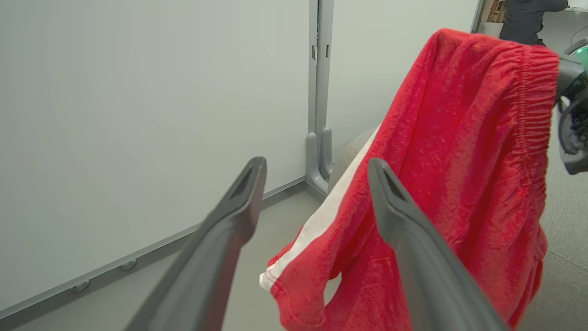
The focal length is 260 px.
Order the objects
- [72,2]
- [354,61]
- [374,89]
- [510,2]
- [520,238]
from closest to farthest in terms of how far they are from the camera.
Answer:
[520,238] < [72,2] < [354,61] < [374,89] < [510,2]

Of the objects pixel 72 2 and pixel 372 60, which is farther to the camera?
pixel 372 60

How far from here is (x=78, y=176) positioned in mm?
506

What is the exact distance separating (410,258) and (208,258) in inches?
2.10

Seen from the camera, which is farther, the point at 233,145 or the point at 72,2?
the point at 233,145

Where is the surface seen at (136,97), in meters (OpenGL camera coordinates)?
(-0.303, 0.131, -0.506)

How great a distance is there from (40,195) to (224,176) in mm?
362

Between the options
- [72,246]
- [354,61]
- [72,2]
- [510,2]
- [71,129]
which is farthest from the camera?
[510,2]

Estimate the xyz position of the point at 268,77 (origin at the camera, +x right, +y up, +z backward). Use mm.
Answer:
(-65, 226, -661)

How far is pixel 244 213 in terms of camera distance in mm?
83

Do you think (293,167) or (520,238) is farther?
(293,167)

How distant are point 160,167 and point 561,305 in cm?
73.0

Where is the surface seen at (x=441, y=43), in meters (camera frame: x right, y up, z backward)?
(0.100, 0.083, -0.166)

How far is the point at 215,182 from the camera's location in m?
0.70

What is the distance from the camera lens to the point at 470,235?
0.17m

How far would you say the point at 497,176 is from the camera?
0.521 ft

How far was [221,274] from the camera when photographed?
0.07 meters

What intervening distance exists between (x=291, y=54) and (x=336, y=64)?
173 mm

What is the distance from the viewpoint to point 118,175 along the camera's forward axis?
550 millimetres

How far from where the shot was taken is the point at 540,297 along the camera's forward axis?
0.32 m

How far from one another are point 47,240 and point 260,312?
456 millimetres

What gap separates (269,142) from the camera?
0.75 metres

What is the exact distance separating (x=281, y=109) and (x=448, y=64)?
1.930 feet
